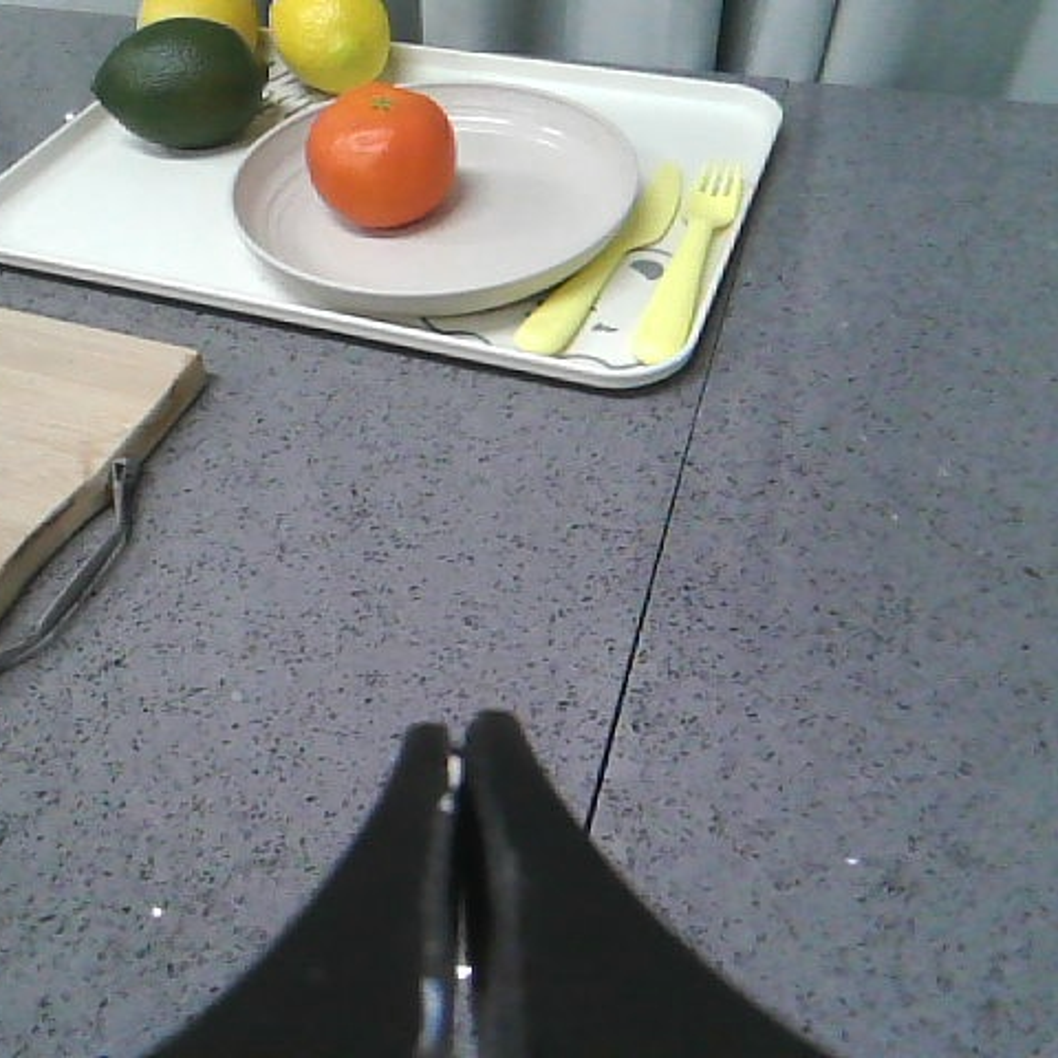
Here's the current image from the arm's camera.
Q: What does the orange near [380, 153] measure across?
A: Close to 7.0 cm.
